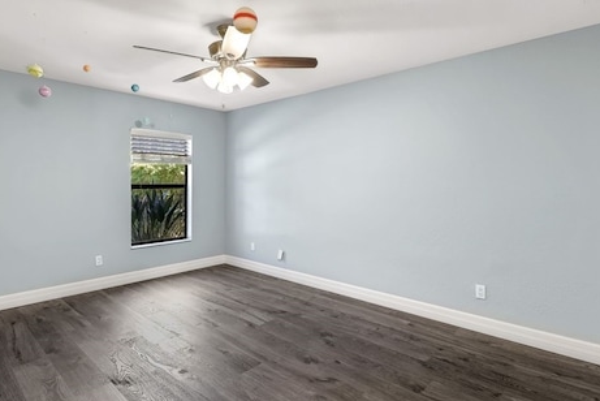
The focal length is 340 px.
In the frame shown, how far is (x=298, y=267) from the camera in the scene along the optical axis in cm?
459

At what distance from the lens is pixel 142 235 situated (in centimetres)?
467

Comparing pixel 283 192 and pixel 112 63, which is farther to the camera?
pixel 283 192

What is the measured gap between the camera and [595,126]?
2694 millimetres

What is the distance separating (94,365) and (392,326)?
8.32 feet

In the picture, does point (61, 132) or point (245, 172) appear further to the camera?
point (245, 172)

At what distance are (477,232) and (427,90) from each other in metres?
1.45

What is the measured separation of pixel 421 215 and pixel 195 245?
3298mm

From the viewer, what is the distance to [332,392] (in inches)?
86.9

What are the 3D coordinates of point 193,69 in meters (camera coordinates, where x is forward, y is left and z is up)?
(3.34, 1.10, 1.34)

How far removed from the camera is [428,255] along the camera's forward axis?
3.49 meters

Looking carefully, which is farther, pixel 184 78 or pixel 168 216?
pixel 168 216

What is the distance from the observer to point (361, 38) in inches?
110

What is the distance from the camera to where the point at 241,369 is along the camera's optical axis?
2.42 meters

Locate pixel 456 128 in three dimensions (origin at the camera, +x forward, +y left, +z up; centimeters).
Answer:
(331, -146, 69)

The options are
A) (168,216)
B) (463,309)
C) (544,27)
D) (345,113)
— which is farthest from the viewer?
(168,216)

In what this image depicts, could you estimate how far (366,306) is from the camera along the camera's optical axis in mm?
3780

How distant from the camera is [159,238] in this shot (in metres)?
4.83

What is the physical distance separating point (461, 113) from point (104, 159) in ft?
13.4

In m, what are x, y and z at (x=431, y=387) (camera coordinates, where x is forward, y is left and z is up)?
(2.32, -0.85, -1.23)

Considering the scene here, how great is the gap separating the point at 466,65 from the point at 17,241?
489cm

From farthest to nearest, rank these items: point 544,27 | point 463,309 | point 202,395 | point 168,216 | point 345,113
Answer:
1. point 168,216
2. point 345,113
3. point 463,309
4. point 544,27
5. point 202,395

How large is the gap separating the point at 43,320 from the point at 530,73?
490 cm
